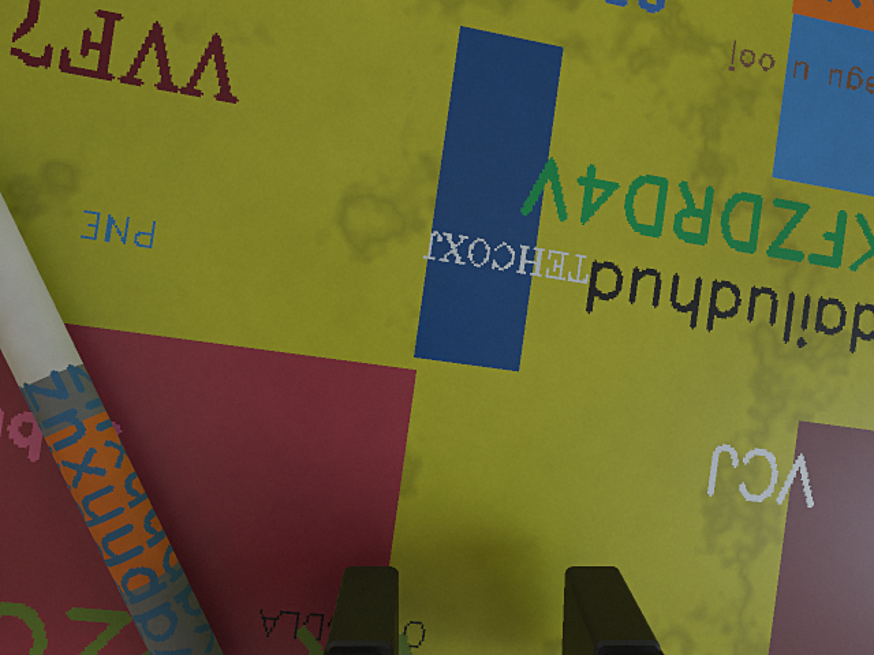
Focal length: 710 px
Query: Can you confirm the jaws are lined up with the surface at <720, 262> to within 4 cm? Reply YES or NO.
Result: NO
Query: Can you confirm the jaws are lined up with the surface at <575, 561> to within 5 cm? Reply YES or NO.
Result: YES
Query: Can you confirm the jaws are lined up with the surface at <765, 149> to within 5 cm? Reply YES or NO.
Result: NO
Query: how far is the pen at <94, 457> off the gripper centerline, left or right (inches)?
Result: 2.4 to the left
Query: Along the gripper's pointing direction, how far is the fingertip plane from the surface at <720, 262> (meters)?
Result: 0.022
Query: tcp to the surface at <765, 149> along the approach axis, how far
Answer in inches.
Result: 1.0
